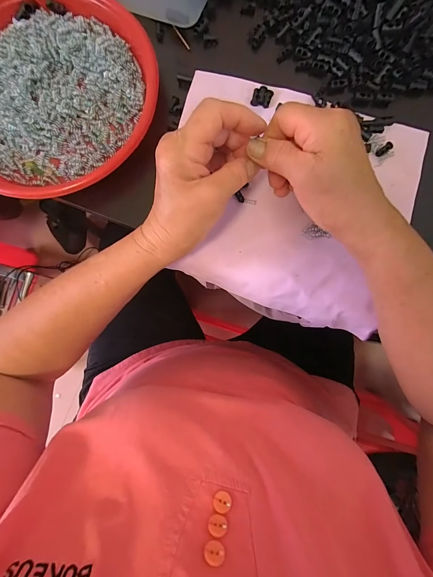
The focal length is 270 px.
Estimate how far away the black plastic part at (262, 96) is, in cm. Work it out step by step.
Edge pixels: (263, 85), (256, 106)
True span ≈ 2.4 cm
Span in pixels = √((263 - 256)² + (106 - 85)²) = 22 px
Depth = focal length × true span / span in pixels = 270 × 2.4 / 22 = 29.5 cm
